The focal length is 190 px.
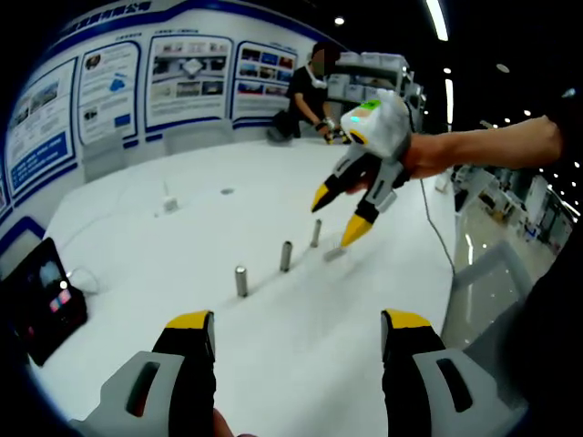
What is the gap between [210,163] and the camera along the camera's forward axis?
719 mm

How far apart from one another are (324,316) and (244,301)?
0.12 m

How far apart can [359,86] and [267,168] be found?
7.672 feet

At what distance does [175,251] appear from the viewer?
0.31m

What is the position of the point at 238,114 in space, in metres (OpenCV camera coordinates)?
(-0.685, -1.324, 2.018)

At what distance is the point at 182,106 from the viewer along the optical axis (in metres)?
1.50

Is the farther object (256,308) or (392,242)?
(392,242)

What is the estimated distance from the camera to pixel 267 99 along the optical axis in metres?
2.17

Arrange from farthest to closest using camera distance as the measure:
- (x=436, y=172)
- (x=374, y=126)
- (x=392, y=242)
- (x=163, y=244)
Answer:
(x=392, y=242) > (x=163, y=244) > (x=436, y=172) > (x=374, y=126)

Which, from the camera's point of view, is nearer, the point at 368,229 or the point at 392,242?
the point at 368,229

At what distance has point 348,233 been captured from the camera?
0.785 ft

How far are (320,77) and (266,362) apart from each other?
5.434 ft

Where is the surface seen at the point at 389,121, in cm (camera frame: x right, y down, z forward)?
(10.0, -10.8, 16.7)

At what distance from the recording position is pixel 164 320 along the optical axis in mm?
196

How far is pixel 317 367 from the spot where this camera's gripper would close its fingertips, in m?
0.14

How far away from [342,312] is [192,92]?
2.24 m

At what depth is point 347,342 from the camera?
21.3cm

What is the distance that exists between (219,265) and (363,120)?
0.29m

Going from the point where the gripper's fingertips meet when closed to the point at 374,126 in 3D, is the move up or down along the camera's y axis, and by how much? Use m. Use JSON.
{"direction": "up", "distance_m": 0.163}

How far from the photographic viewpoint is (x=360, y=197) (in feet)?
1.96

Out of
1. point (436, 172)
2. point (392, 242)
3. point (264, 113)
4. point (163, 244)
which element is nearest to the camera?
point (436, 172)

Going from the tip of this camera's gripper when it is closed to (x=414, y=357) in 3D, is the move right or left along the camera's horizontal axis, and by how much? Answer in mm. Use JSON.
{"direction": "right", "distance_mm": 46}

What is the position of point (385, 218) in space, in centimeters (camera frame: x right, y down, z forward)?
(25.9, -1.4, 50.6)

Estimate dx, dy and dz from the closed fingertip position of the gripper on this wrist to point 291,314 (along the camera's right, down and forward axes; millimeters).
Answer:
(-7, 68, 130)

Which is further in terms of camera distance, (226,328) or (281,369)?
(226,328)

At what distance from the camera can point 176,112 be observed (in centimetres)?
147.8

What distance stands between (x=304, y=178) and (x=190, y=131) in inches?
27.77
